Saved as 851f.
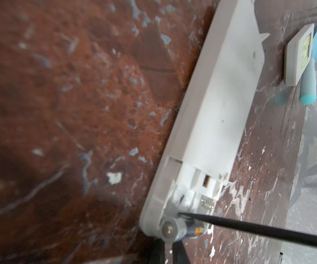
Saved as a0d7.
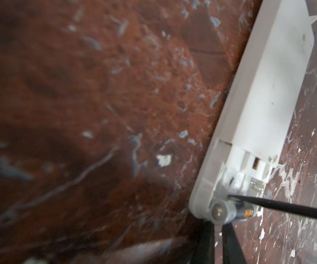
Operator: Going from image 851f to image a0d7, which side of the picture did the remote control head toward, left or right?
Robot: right
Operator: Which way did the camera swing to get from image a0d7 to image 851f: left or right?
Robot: right
